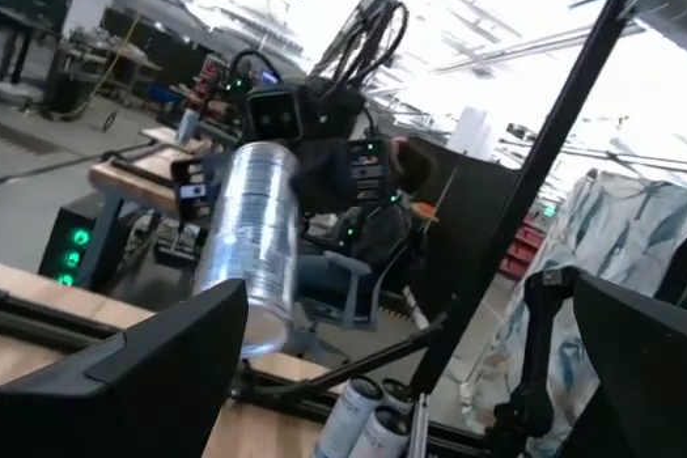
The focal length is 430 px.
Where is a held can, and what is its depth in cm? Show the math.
Position in the image: (253, 236)
Edge pixels: (206, 241), (297, 255)
Size in pixels = sqrt((297 - 206)^2 + (255 - 241)^2) = 92 px
True size: about 4.9 cm
Distance = focal length * true size / size in pixels = 430 * 4.9 / 92 = 22.9 cm
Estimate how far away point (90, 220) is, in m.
1.96
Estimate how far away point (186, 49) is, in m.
4.97
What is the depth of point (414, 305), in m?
3.81
